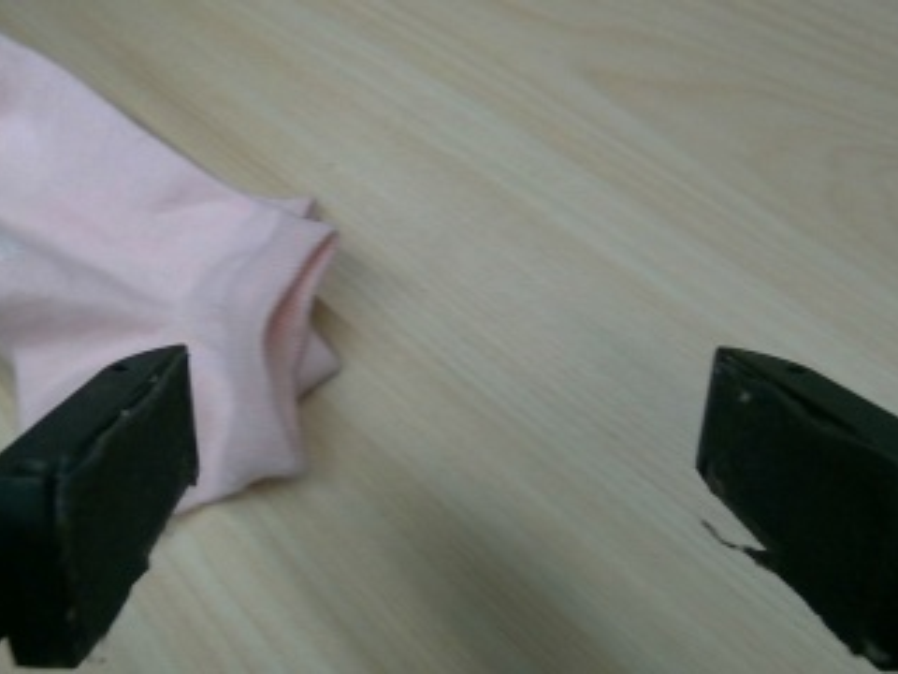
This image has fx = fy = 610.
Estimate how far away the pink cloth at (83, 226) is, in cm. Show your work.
Physical size ~ 7.9 cm
Opposite edges: (10, 360), (139, 126)
Size in the image = sqrt((139 - 10)**2 + (360 - 126)**2) = 267 px
Depth = focal length * physical size / size in the image = 610 * 7.9 / 267 = 18.0 cm
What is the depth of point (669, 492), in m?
0.143
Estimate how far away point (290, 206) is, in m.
0.181
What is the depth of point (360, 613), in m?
0.140
